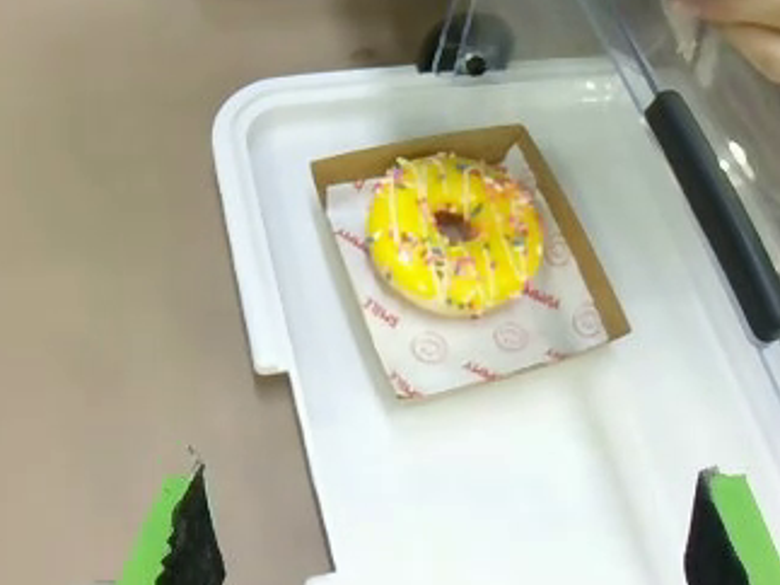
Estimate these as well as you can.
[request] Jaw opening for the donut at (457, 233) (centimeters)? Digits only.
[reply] 9.4
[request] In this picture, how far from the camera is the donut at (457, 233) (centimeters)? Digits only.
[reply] 45.1
